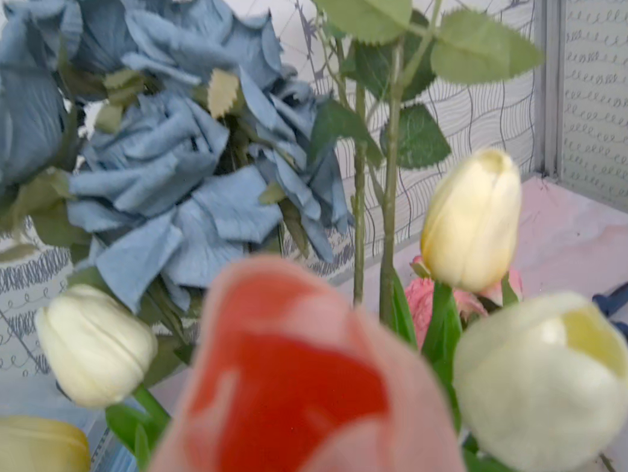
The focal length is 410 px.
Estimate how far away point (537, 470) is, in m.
0.096
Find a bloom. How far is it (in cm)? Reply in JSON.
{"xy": [543, 363], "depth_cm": 8.8}
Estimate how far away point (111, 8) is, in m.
0.169
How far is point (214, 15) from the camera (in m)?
0.177
